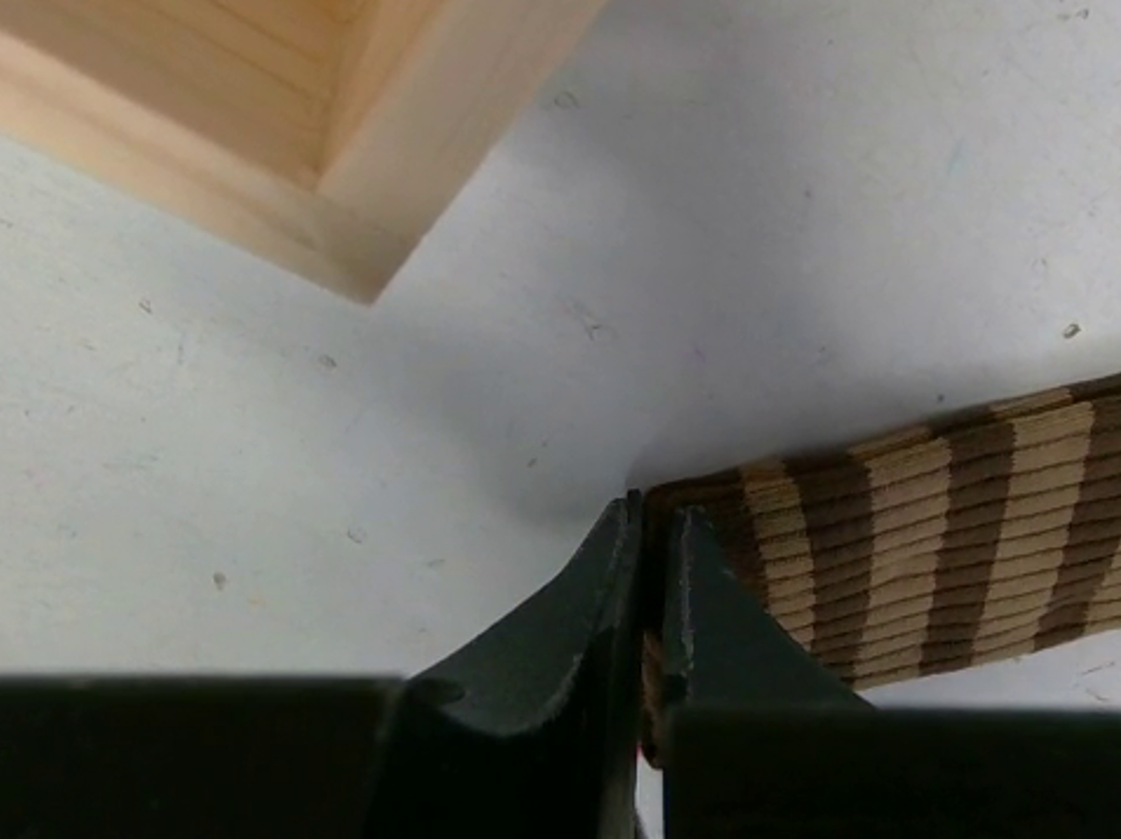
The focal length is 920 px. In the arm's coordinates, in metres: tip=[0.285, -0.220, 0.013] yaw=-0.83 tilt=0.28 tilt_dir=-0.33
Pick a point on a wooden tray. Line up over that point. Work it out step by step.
Wooden tray: pixel (283, 41)
Going straight down, the gripper lands at: (654, 491)
Gap right in the image ≈ -0.030 m
Gap up in the image ≈ 0.091 m
Image right, in the arm's axes = (cos(yaw), sin(yaw)) = (cos(-0.83), sin(-0.83)) = (0.675, -0.738)
Image up, in the arm's axes = (-sin(yaw), cos(yaw)) = (0.738, 0.675)
Move = gap right * image right + gap up * image up = -0.030 * (0.675, -0.738) + 0.091 * (0.738, 0.675) = (0.047, 0.084) m
New position = tip + move = (0.285, -0.220) + (0.047, 0.084) = (0.332, -0.136) m
Length of the move = sqrt(0.047^2 + 0.084^2) = 0.096 m
Already lined up (within 0.02 m)? 0.096 >= 0.02, so no
